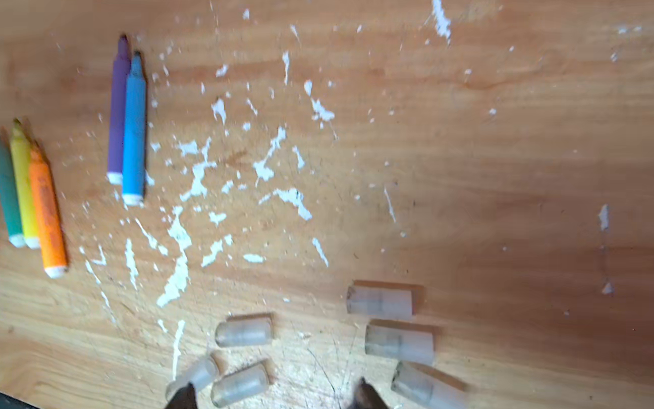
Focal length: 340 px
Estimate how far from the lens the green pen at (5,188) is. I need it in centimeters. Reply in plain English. 26.9cm, roughly.
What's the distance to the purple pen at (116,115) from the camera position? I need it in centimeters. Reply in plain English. Approximately 25.7cm.
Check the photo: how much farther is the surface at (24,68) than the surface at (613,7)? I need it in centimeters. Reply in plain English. 9.1cm.
